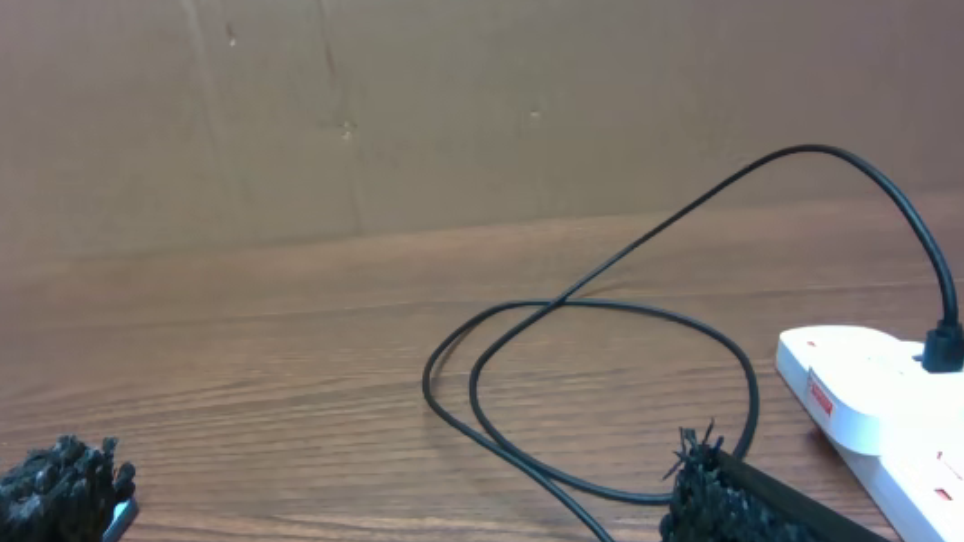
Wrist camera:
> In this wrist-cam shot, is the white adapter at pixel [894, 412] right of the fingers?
Yes.
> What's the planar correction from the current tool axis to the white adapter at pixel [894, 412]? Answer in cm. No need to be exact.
22 cm right, 10 cm down.
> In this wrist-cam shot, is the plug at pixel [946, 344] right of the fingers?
Yes.
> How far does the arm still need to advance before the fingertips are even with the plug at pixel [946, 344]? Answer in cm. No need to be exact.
15 cm.
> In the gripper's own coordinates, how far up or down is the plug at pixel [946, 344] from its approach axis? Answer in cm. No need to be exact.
7 cm down.
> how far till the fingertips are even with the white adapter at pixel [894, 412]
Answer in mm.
133 mm.
